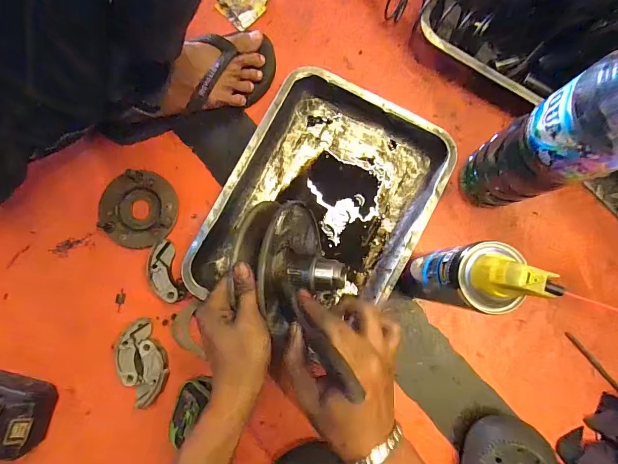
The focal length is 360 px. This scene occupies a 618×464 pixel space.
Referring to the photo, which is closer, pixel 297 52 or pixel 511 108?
pixel 511 108

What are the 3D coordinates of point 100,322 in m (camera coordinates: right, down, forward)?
(-0.286, 0.123, 0.488)

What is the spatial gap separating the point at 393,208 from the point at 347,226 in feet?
0.225

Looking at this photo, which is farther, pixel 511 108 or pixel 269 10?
pixel 269 10

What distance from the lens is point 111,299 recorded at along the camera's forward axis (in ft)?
1.614

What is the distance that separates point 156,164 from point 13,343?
0.310 metres

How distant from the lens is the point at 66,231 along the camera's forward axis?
0.502 m

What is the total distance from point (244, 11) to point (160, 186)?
28.8cm

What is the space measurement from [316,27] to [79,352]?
575 millimetres

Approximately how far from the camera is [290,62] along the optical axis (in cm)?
53.1

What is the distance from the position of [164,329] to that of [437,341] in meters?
0.377

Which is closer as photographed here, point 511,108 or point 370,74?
point 511,108

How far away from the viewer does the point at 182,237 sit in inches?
19.74

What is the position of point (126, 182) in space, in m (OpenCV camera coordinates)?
(-0.257, -0.070, 0.501)

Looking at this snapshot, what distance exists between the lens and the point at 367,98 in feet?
1.570

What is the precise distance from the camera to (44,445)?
0.460 metres

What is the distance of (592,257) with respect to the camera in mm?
498

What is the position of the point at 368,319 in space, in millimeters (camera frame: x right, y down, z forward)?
(50, 74, 301)

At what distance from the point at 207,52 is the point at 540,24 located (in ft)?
1.556

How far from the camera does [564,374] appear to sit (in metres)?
0.487

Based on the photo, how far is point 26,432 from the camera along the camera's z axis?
1.422ft
